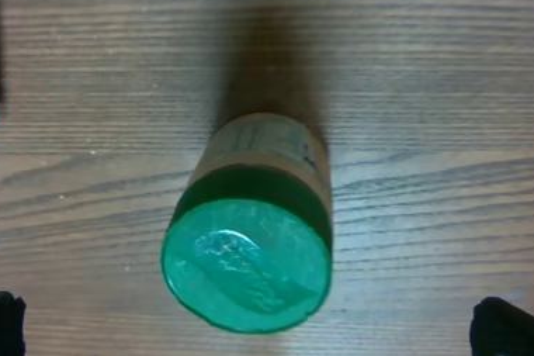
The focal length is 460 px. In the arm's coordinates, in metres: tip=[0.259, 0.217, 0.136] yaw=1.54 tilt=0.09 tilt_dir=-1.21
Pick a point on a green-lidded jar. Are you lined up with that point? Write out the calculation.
Green-lidded jar: pixel (245, 258)
Going straight down, the gripper lands at: (286, 90)
Offset right in the image ≈ -0.011 m
Offset up in the image ≈ -0.035 m
Image right, in the arm's axes = (cos(yaw), sin(yaw)) = (cos(1.54), sin(1.54)) = (0.031, 1.000)
Image up, in the arm's axes = (-sin(yaw), cos(yaw)) = (-1.000, 0.031)
Move = offset right × image right + offset up × image up = -0.011 × (0.031, 1.000) + (-0.035) × (-1.000, 0.031) = (0.035, -0.012) m
New position = tip + move = (0.259, 0.217) + (0.035, -0.012) = (0.294, 0.205) m
Distance to move = √(0.035² + (-0.012)²) = 0.037 m
Lined up (within 0.02 m)? 0.037 ≥ 0.02, so no
